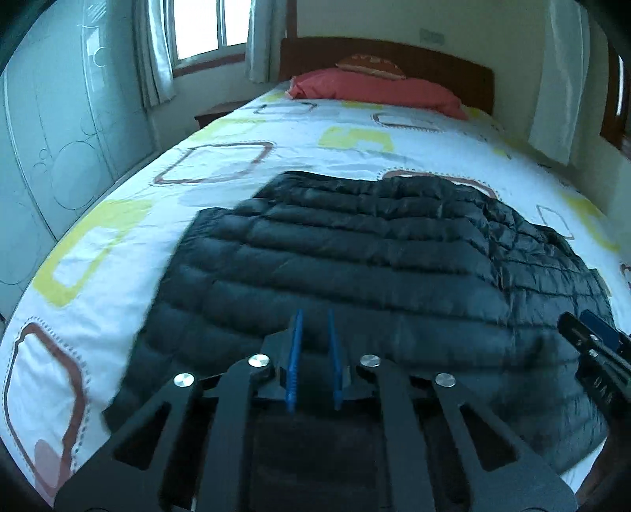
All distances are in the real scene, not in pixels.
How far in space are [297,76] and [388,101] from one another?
590mm

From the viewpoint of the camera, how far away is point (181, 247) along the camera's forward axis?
0.22 meters

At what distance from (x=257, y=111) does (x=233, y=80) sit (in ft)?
3.34

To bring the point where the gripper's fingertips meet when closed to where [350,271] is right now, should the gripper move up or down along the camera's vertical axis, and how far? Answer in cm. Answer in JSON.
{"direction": "up", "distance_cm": 2.4}

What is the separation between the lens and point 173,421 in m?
0.04

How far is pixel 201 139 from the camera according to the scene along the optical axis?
0.58 m

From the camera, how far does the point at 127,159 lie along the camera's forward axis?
4.888ft

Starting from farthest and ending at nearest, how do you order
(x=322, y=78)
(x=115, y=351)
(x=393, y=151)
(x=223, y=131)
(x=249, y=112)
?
(x=322, y=78)
(x=249, y=112)
(x=223, y=131)
(x=393, y=151)
(x=115, y=351)

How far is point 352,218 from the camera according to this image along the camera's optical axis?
9.11 inches

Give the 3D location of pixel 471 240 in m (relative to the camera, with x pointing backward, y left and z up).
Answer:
(-0.198, -0.146, 0.016)

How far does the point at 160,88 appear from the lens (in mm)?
1314

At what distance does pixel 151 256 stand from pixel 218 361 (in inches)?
7.98

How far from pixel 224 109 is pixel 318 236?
61.53 inches

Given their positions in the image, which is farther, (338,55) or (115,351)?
(338,55)

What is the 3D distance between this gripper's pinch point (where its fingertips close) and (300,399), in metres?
0.04

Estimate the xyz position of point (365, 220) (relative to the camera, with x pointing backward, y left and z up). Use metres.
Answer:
(-0.228, -0.047, 0.035)

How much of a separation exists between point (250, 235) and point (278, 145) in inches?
14.45

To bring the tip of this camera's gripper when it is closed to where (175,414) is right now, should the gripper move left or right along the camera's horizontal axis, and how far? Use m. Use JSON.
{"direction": "left", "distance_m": 0.037}

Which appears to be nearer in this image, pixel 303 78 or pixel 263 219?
pixel 263 219

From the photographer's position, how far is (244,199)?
336 mm

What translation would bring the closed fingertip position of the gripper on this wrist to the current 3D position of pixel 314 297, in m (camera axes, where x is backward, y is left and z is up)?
(-0.039, 0.001, 0.007)

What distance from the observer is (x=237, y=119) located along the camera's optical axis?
2.368ft

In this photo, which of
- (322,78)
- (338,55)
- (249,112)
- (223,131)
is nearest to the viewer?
(223,131)

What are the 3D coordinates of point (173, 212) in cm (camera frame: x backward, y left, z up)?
(-32.0, 21.4, 6.7)

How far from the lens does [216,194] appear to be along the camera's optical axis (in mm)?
348

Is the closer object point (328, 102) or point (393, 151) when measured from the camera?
point (393, 151)

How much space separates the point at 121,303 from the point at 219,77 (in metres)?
1.89
